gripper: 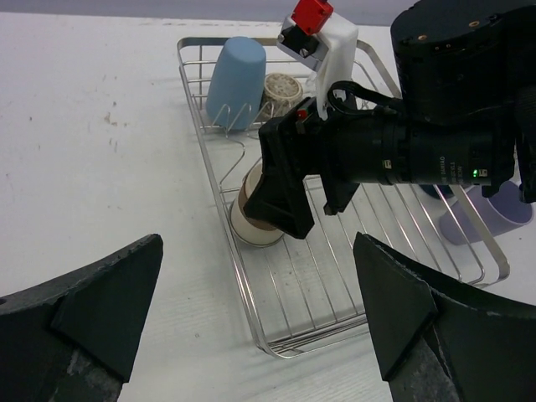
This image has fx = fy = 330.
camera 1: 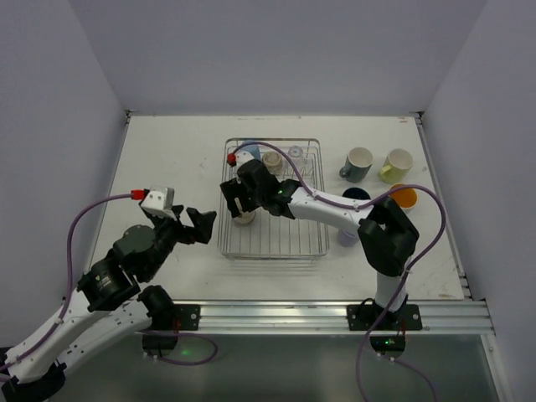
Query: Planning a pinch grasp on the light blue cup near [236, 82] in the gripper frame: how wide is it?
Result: 6.9cm
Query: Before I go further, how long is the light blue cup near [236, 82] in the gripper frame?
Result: 12.1cm
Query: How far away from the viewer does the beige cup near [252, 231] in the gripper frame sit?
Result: 36.6cm
